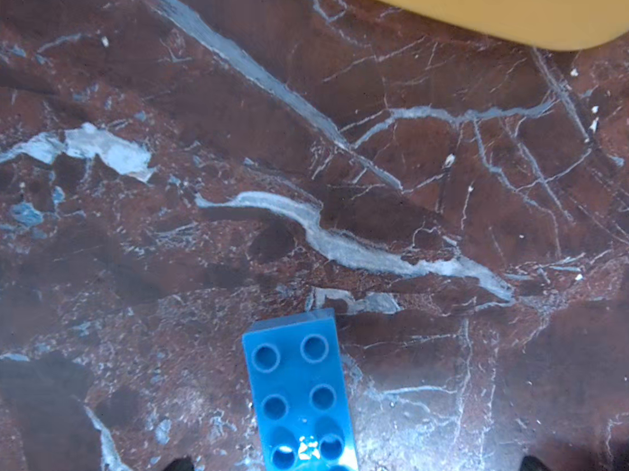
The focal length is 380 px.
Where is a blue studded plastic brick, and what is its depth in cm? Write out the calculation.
Position in the image: (290, 346)
Edge pixels: (258, 424), (348, 407)
Size in pixels = √((348 - 258)² + (424 - 407)²) = 92 px
Actual size ≈ 3.0 cm
Distance = focal length × actual size / size in pixels = 380 × 3.0 / 92 = 12.4 cm
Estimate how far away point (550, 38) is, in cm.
13.0
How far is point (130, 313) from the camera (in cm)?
14.3
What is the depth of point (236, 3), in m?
0.138
